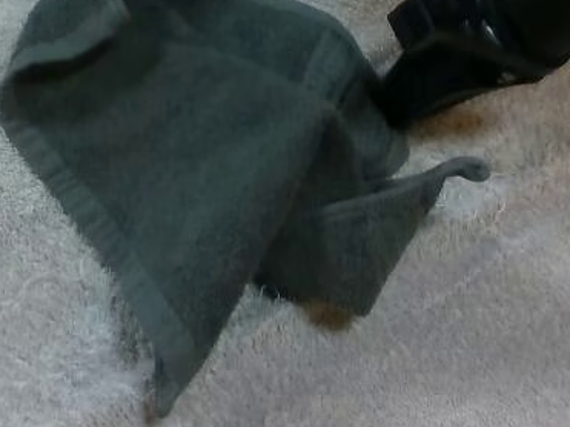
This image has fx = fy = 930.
**Question:** What depth would a depth sensor at the camera report for point (344, 410)?
a: 199 millimeters
b: 715 millimeters
c: 377 millimeters
d: 1354 millimeters
**Answer:** c

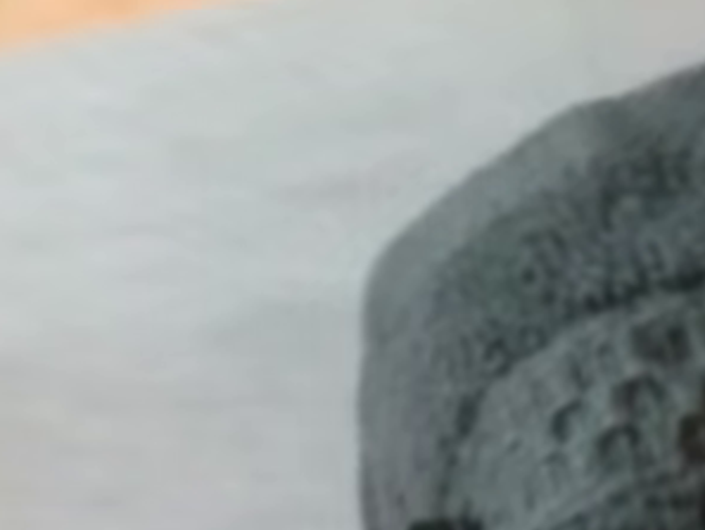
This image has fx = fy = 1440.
**Question:** What depth would a depth sensor at the camera report for point (456, 158)?
a: 827 millimeters
b: 1714 millimeters
c: 3555 millimeters
d: 399 millimeters
**Answer:** d

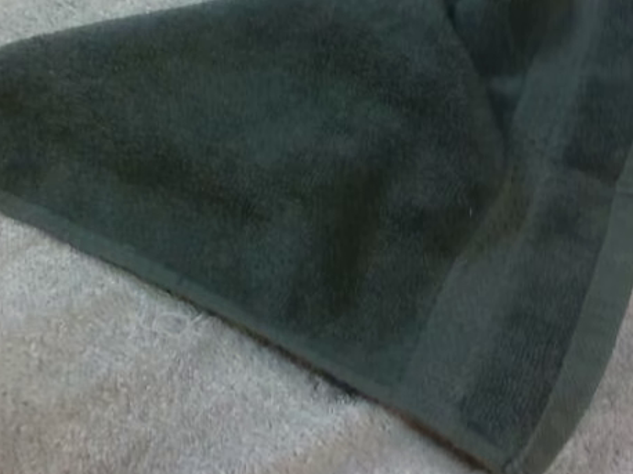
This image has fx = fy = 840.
**Question:** What depth would a depth sensor at the camera report for point (373, 337)?
a: 309 millimeters
b: 1341 millimeters
c: 644 millimeters
d: 2794 millimeters
**Answer:** a

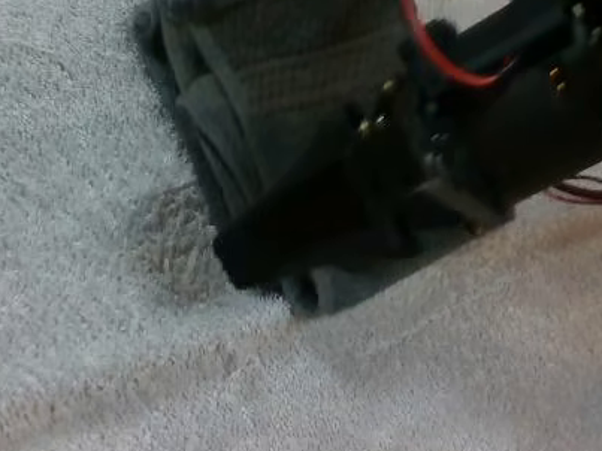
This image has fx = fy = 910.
**Question:** What depth would a depth sensor at the camera report for point (50, 427)?
a: 185 millimeters
b: 282 millimeters
**Answer:** b

